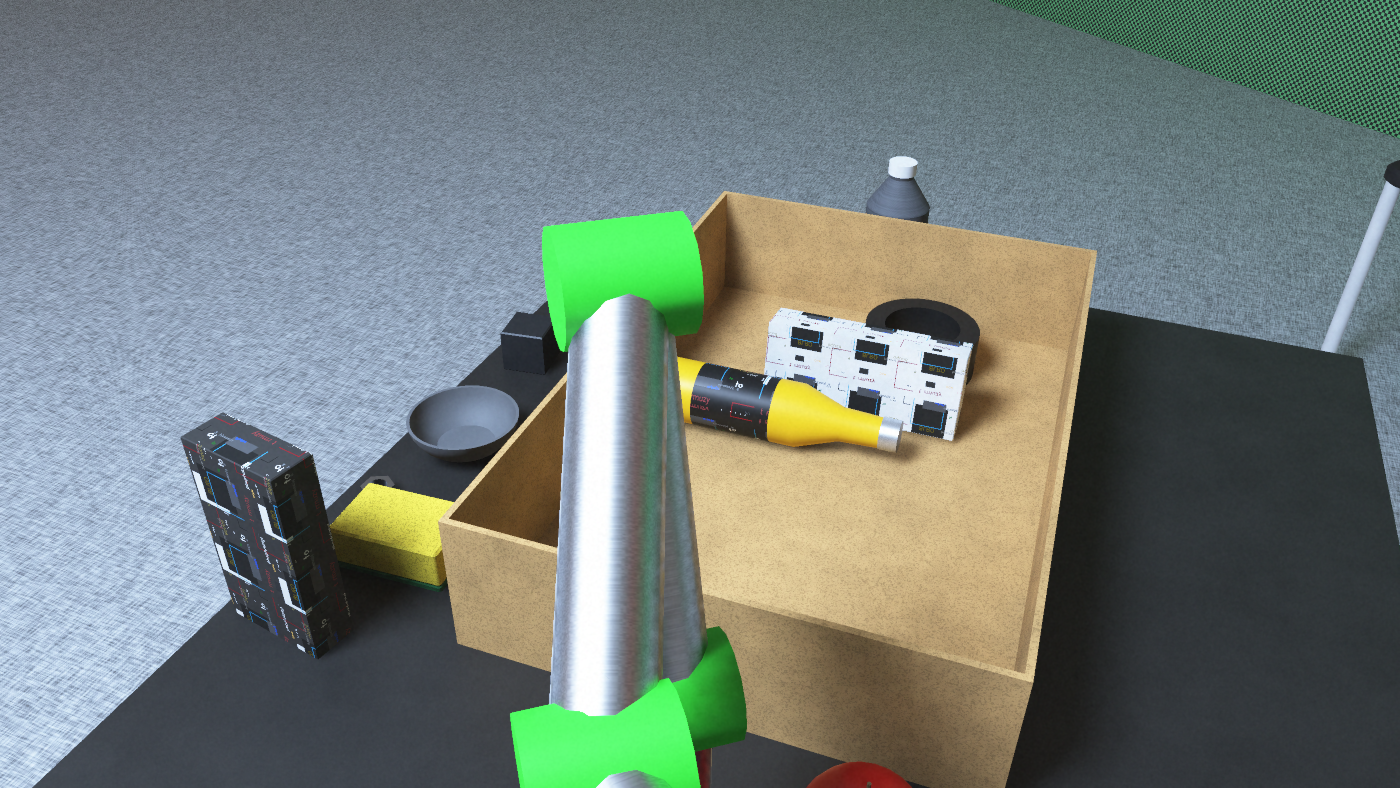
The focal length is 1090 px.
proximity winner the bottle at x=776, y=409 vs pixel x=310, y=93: the bottle at x=776, y=409
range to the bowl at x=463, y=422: 1.04 m
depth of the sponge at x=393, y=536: 0.86 m
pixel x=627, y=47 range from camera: 4.08 m
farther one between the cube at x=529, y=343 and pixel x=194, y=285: pixel x=194, y=285
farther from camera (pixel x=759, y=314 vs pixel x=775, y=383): pixel x=759, y=314
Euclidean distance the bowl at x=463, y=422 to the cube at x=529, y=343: 0.11 m
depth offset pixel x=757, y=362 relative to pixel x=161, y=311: -1.28 m
